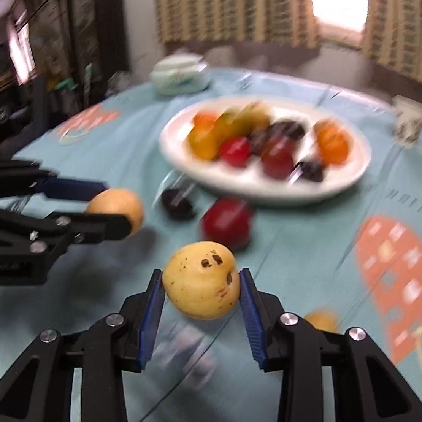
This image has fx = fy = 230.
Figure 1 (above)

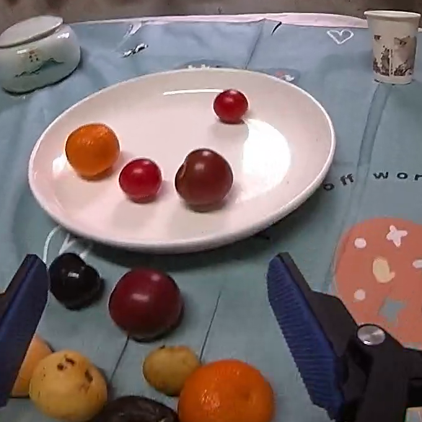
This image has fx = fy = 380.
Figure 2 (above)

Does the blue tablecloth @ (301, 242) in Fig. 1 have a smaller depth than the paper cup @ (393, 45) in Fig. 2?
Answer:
Yep.
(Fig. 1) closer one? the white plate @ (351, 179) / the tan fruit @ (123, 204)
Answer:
tan fruit
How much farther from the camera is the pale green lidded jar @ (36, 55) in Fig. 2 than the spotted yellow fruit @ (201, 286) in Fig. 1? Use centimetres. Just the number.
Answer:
39.1
